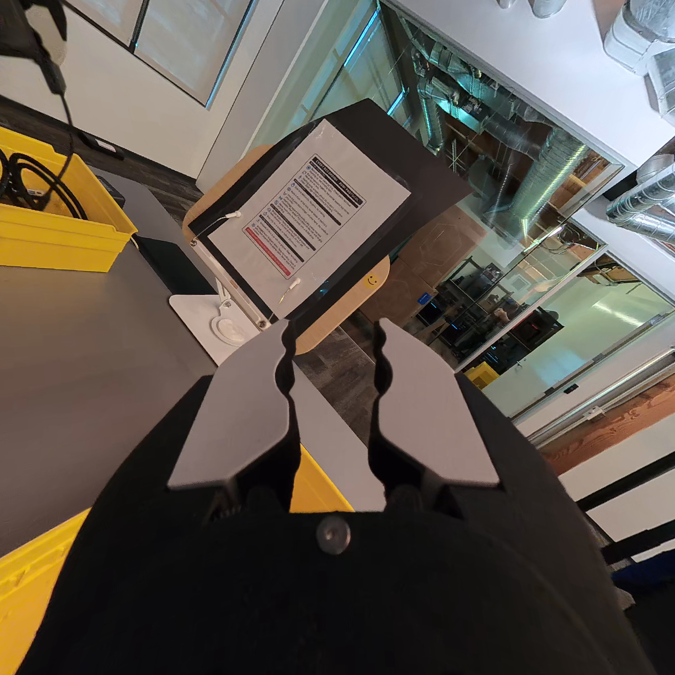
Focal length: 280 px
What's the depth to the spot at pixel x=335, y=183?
From the lens, the spot at pixel x=335, y=183 is about 46.0cm away.
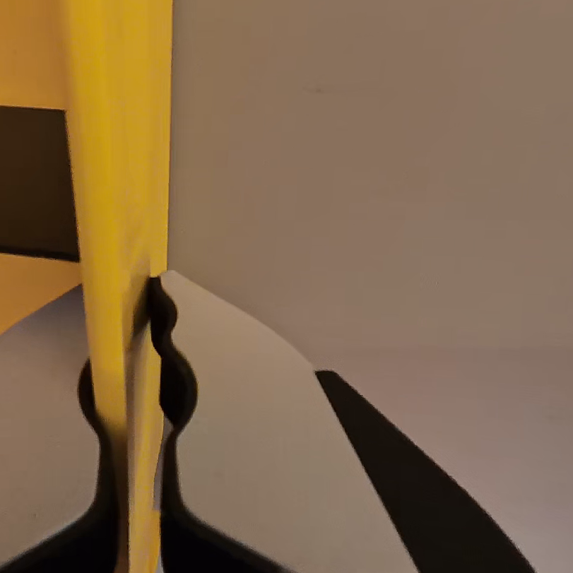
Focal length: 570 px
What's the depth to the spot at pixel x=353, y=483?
From the lens, the spot at pixel x=353, y=483 is about 7.9cm away.
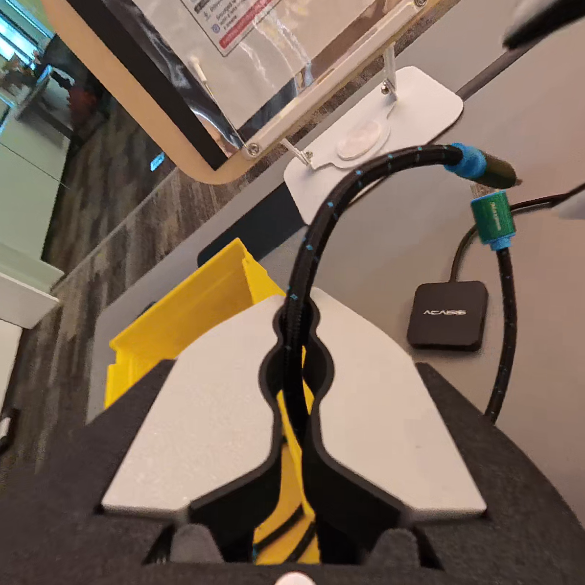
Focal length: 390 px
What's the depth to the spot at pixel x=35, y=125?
From the lens, the spot at pixel x=35, y=125 is about 518.6cm away.
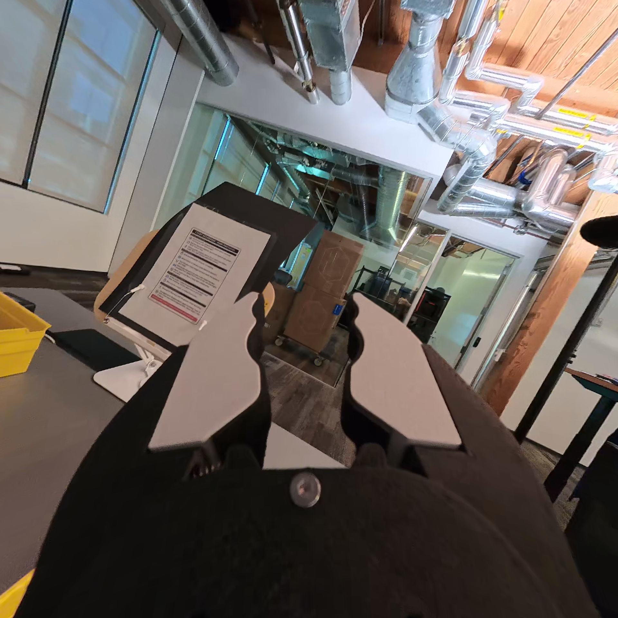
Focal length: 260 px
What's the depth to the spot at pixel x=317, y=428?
From the lens, the spot at pixel x=317, y=428 is about 202.7cm away.
